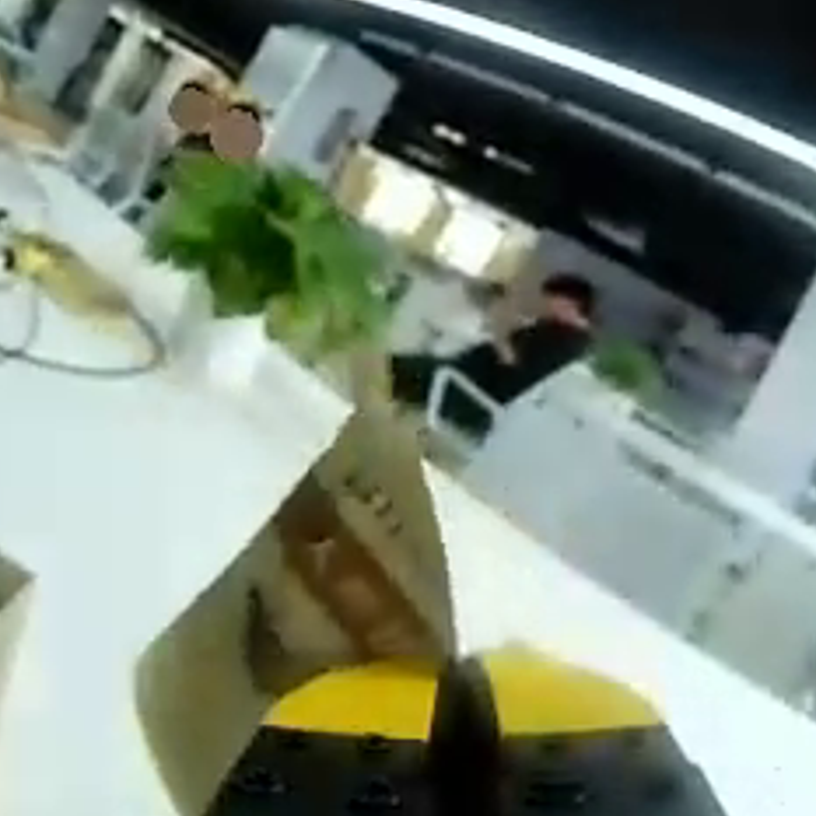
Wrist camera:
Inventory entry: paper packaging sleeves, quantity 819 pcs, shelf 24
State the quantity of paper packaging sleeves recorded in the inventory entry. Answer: 819 pcs
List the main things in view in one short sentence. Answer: There are leafy green plants, a brown paper-like package, white tables, a cable, a seated person in dark clothes, and a black and yellow gripper.
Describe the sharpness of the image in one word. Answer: Blurry
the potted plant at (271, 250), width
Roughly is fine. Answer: Roughly 19 cm
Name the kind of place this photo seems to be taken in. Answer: An indoor office-like room
